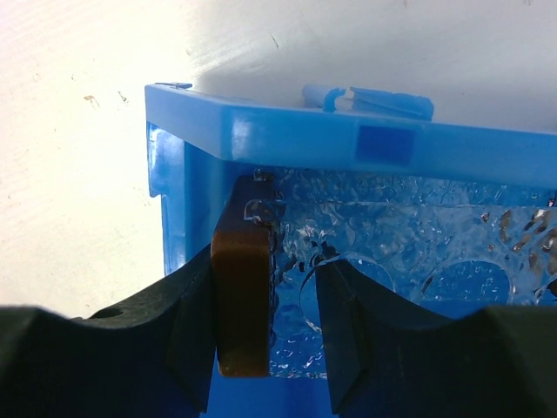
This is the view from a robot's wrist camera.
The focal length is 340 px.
Work out how far the spot at (437, 285) is from the spot at (14, 97). Give it in inches. Round it.
about 8 inches
Estimate the true distance between the spot at (435, 259) and the spot at (510, 227). Give it in inches. Round it.
about 1 inch
What's the distance from my viewpoint to the spot at (146, 196)? Give it in inches. Round it.
about 7 inches
For the spot at (437, 285) and the spot at (32, 231), whose distance to the camera is larger?
the spot at (32, 231)
the depth at the spot at (385, 127)? Give it in inches. Round it.
about 3 inches
Report the depth value at the spot at (510, 227). Give it in inches. Round it.
about 5 inches
Is the spot at (435, 259) more in the foreground than the spot at (14, 97)? Reply YES or NO.
YES
